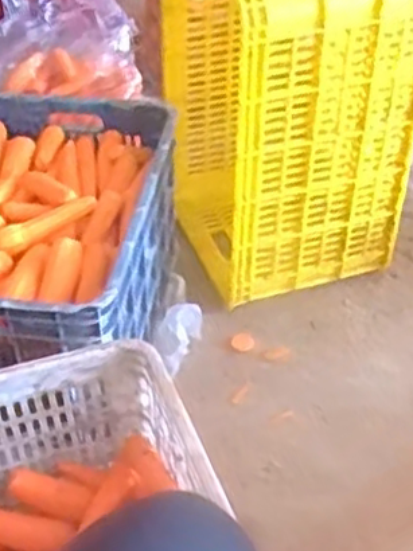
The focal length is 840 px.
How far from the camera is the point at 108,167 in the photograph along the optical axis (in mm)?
1361

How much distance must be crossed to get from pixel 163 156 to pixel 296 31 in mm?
276

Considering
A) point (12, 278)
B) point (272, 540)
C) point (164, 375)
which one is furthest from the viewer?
point (12, 278)

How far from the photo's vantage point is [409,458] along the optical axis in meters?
1.139

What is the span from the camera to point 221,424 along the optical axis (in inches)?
47.13

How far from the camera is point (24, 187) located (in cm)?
128.8

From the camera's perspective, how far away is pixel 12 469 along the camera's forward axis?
0.993 m

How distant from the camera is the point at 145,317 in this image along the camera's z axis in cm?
130.5

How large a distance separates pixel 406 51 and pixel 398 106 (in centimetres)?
8.3

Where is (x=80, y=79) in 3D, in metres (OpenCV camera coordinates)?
(-0.247, -0.378, 1.664)

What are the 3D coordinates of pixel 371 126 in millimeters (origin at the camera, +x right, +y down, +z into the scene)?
(246, -219, 1289)

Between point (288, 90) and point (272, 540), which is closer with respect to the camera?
point (272, 540)

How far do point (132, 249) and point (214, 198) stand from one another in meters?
0.493

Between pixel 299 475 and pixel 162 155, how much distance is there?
0.524 m

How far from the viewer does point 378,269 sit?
4.852 feet

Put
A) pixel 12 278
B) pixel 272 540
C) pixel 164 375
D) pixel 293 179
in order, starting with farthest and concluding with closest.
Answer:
pixel 293 179
pixel 12 278
pixel 272 540
pixel 164 375

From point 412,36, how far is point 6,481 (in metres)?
0.823

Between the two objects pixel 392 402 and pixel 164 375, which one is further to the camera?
pixel 392 402

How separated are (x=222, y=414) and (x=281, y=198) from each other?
0.346 meters

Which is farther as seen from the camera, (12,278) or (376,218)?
(376,218)

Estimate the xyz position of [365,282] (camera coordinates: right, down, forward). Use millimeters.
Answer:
(275, 14, 1470)

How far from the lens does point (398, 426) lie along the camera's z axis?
3.955 feet

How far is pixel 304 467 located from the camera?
114.5 cm
